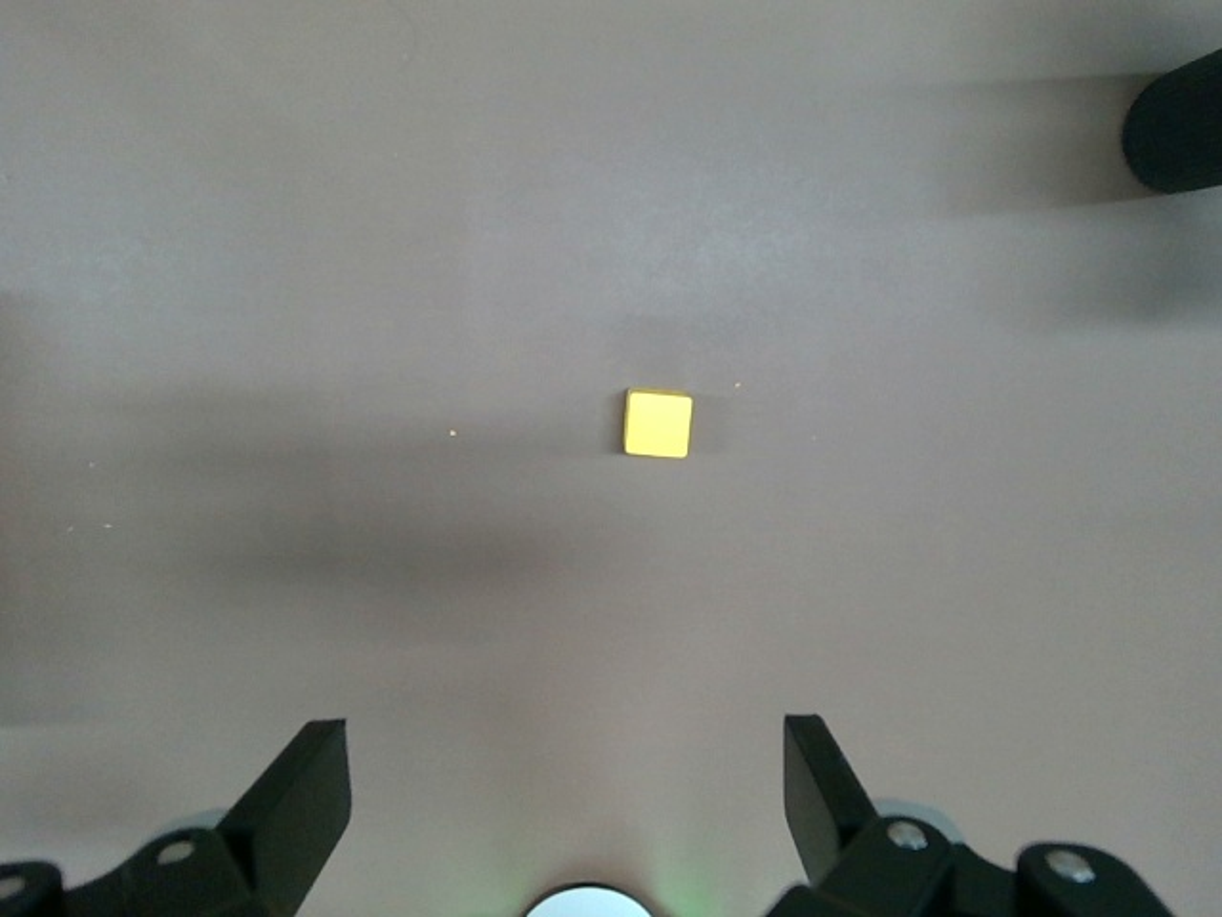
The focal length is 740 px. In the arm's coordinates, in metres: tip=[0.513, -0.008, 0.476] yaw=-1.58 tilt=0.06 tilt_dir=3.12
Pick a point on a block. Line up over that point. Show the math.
Block: at (659, 423)
Spot straight below the gripper: (598, 434)
Error right in the image ≈ 0.050 m
Error up in the image ≈ 0.014 m
Image right, in the arm's axes = (cos(yaw), sin(yaw)) = (cos(-1.58), sin(-1.58)) = (-0.009, -1.000)
Image up, in the arm's axes = (-sin(yaw), cos(yaw)) = (1.000, -0.009)
Move = error right * image right + error up * image up = 0.050 * (-0.009, -1.000) + 0.014 * (1.000, -0.009) = (0.014, -0.050) m
New position = tip + move = (0.513, -0.008) + (0.014, -0.050) = (0.527, -0.058) m
Distance to move = sqrt(0.014^2 + (-0.050)^2) = 0.052 m
Lined up before the move (within 0.02 m)? 0.052 >= 0.02, so no
